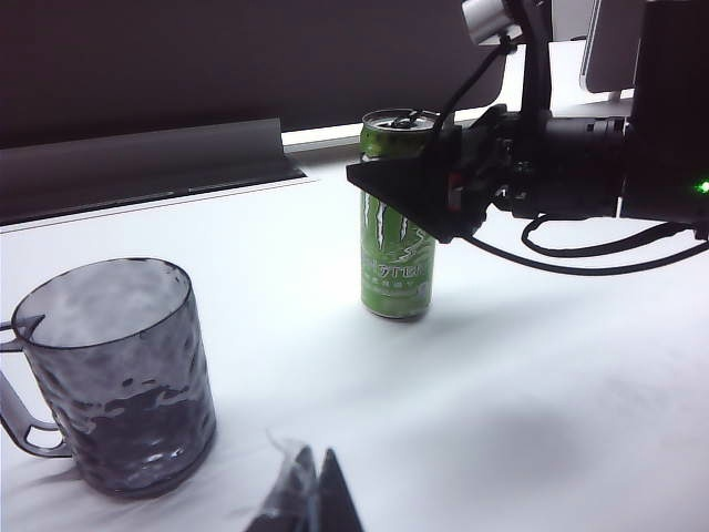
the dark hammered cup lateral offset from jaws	Left by 4 in
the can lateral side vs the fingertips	Right
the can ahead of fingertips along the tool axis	10 in
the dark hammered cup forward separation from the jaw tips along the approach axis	4 in
